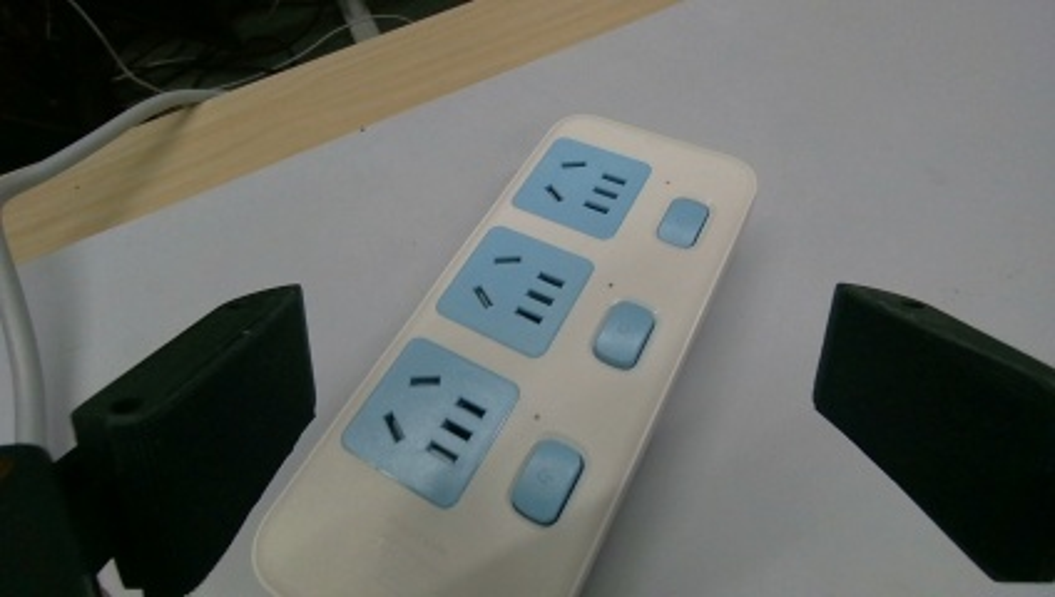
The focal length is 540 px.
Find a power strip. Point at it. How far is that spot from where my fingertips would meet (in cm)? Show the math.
Where the fingertips would meet: at (576, 308), depth ~ 11.2 cm
Power strip: at (451, 493), depth ~ 12.2 cm
Ahead = object depth - fingertip depth = 12.2 - 11.2 = 1.0 cm
Right of the fingertips ~ -2.7 cm
Down from the fingertips ~ 4.2 cm
Total distance = sqrt(ahead**2 + right**2 + down**2) = sqrt(1.0**2 + (-2.7)**2 + 4.2**2) = 5.1 cm
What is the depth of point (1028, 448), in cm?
6.4
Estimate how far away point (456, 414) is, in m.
0.132
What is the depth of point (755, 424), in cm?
15.3
